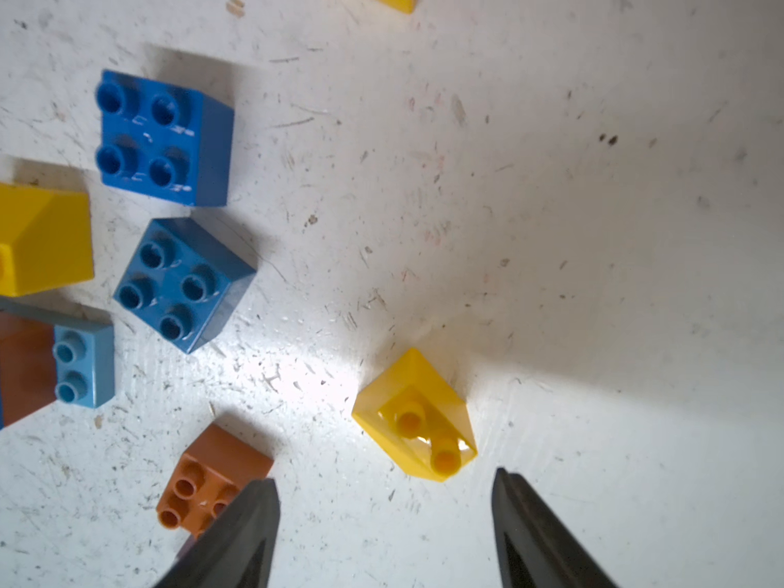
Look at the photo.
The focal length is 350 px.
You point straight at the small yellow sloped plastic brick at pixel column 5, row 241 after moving 11.8 centimeters left and 5.5 centimeters up.
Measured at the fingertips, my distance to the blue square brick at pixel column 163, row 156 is 11.2 centimeters.
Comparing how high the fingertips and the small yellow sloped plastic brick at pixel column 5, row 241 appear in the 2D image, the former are lower.
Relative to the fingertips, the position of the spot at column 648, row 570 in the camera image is lower.
